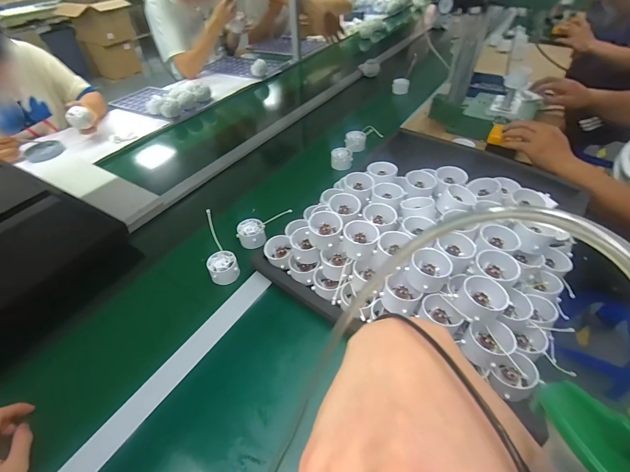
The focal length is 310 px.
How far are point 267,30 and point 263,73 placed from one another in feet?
2.24

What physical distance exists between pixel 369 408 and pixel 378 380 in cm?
1.4

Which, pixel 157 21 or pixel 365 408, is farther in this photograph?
pixel 157 21

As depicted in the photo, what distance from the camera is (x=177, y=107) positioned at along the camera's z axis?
1.00m

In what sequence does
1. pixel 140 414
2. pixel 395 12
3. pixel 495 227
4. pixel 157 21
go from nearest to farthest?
pixel 140 414, pixel 495 227, pixel 157 21, pixel 395 12

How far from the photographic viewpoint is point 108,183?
73.1cm

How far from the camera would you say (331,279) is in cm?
48.5

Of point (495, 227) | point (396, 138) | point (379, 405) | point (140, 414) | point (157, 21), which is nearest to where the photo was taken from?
point (379, 405)

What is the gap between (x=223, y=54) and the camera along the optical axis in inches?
58.83

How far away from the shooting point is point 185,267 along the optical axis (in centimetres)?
67.5

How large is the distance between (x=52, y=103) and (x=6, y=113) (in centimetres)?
14.1

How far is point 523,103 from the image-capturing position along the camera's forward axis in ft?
3.04

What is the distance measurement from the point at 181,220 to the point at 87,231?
0.19 meters

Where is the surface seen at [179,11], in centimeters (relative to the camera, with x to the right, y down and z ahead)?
(-53.8, -88.6, 121.0)

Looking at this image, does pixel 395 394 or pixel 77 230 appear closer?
pixel 395 394

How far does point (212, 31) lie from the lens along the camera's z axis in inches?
50.41

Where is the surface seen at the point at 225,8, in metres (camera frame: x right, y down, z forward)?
(-0.349, -0.882, 1.196)

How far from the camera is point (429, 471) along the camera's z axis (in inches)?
3.89

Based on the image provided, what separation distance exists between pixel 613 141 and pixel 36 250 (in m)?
2.37

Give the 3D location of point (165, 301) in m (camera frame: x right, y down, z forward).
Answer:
(-0.312, 0.137, 0.632)

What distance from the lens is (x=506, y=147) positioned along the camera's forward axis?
0.76 m

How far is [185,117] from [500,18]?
1.55 meters
